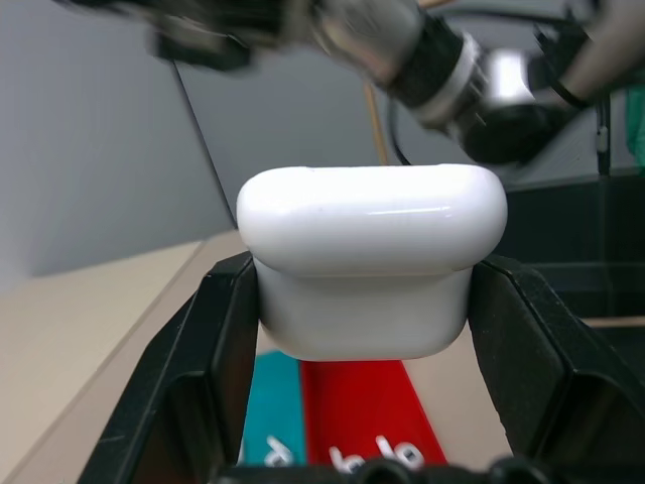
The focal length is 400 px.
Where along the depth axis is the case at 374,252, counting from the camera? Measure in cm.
Depth: 7.4 cm.
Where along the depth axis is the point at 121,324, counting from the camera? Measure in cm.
Depth: 45.1 cm.
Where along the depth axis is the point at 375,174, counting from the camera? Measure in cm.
Depth: 7.5 cm.
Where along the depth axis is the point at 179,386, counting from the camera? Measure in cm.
Depth: 6.0 cm.
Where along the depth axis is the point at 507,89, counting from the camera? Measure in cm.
Depth: 26.4 cm.
